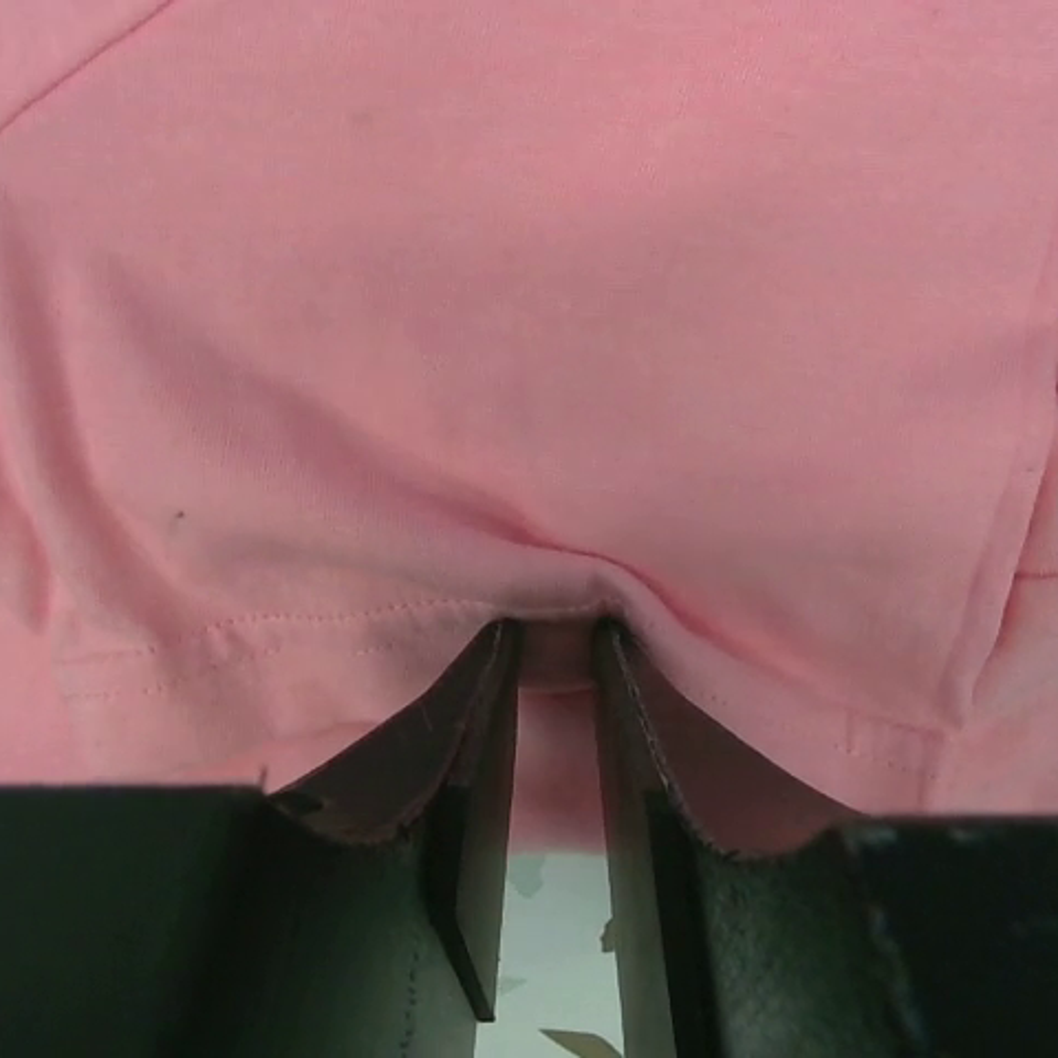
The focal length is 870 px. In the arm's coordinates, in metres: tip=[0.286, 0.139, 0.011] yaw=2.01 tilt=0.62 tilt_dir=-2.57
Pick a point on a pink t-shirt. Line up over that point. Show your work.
Pink t-shirt: pixel (292, 340)
Going straight down, the gripper lands at: (553, 646)
Gap right in the image ≈ -0.041 m
Gap up in the image ≈ 0.051 m
Image right, in the arm's axes = (cos(yaw), sin(yaw)) = (cos(2.01), sin(2.01)) = (-0.425, 0.905)
Image up, in the arm's axes = (-sin(yaw), cos(yaw)) = (-0.905, -0.425)
Move = gap right × image right + gap up × image up = -0.041 × (-0.425, 0.905) + 0.051 × (-0.905, -0.425) = (-0.029, -0.059) m
New position = tip + move = (0.286, 0.139) + (-0.029, -0.059) = (0.257, 0.080) m
Length of the move = √((-0.029)² + (-0.059)²) = 0.066 m
Lined up already (within 0.02 m)? 0.066 ≥ 0.02, so no
